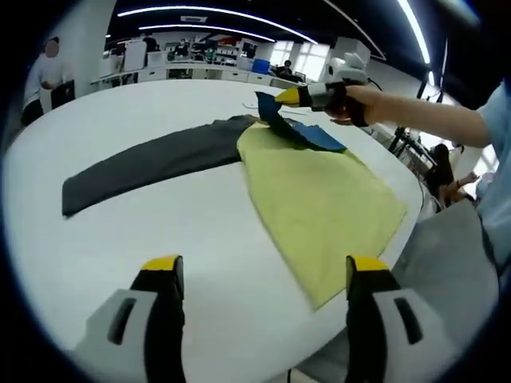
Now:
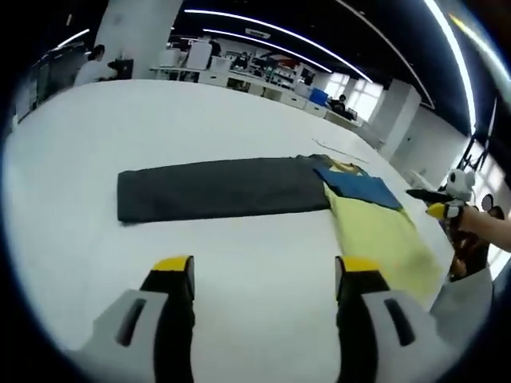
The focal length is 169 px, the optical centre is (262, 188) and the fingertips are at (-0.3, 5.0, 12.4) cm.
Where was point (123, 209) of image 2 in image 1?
[67, 205]
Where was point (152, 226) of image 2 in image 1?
[87, 211]
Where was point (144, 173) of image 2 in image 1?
[82, 174]
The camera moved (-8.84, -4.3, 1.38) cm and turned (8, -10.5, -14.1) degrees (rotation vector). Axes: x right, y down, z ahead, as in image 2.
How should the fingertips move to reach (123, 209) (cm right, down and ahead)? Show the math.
Match in image 1: (67, 205)
Lens distortion: too large to triangulate
Estimated depth ≈ 13.9 cm
Right of the camera ≈ -15.5 cm
Down from the camera ≈ 2.4 cm
From the fingertips = (right, down, depth) - fingertips = (-15.5, 2.4, 13.9) - (-0.3, 5.0, 12.4) = (-15.2, -2.6, 1.5) cm
Is that point where the fingertips would close? no
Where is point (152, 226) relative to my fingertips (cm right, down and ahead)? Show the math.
Match in image 1: (87, 211)
Lens distortion: too large to triangulate
Estimated depth ≈ 15.2 cm
Right of the camera ≈ -12.0 cm
Down from the camera ≈ 4.1 cm
From the fingertips = (right, down, depth) - fingertips = (-12.0, 4.1, 15.2) - (-0.3, 5.0, 12.4) = (-11.7, -0.9, 2.8) cm
Is that point where the fingertips would close? no
